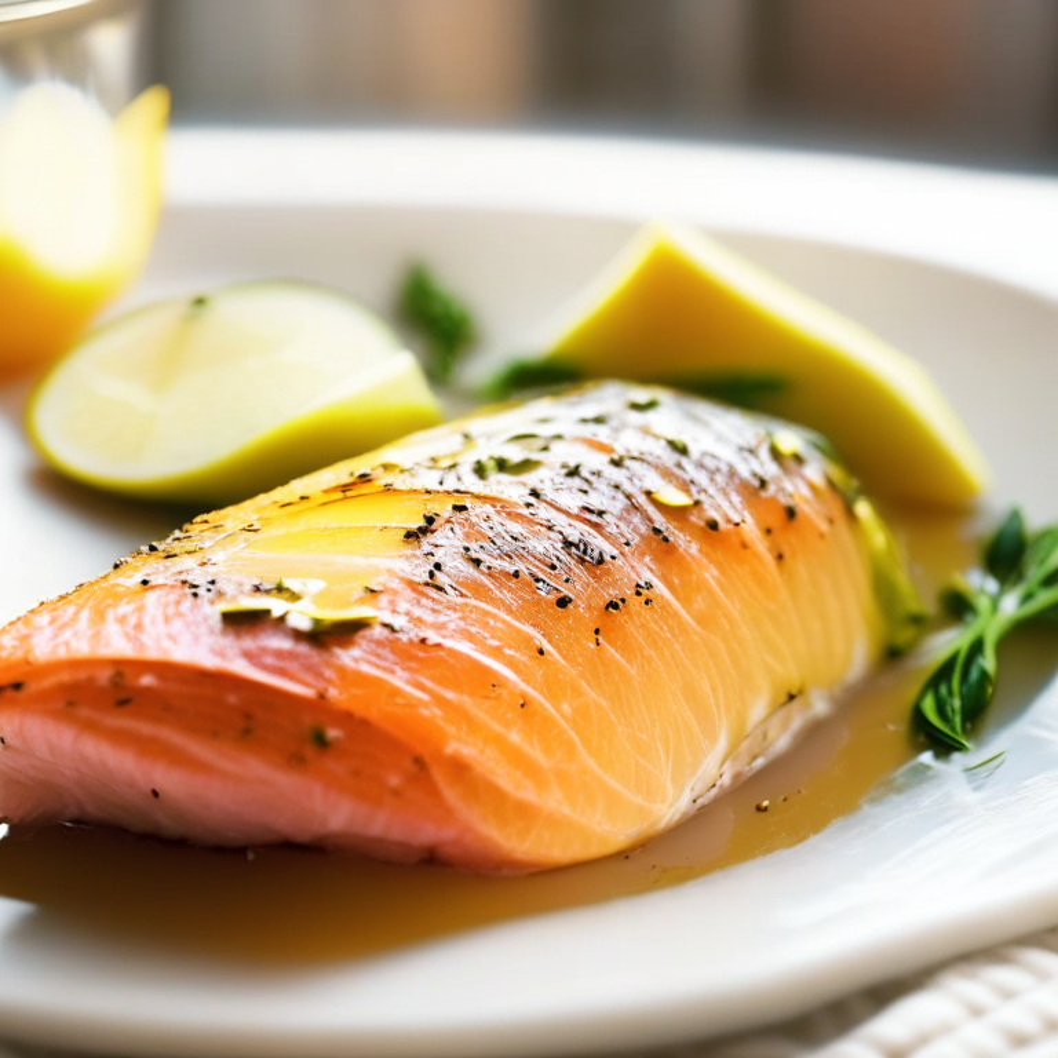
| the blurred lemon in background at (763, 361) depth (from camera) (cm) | 28 |
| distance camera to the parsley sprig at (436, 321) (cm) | 31 |
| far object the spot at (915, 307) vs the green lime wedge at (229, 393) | spot at (915, 307) |
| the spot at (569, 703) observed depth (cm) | 21 |
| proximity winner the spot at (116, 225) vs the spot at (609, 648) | spot at (609, 648) |
